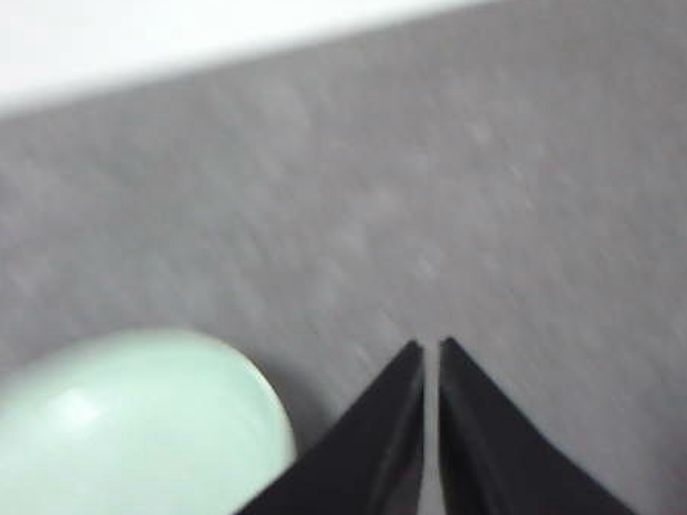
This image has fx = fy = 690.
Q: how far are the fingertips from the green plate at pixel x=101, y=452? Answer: 0.263 m
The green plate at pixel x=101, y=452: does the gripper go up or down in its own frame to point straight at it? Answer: down
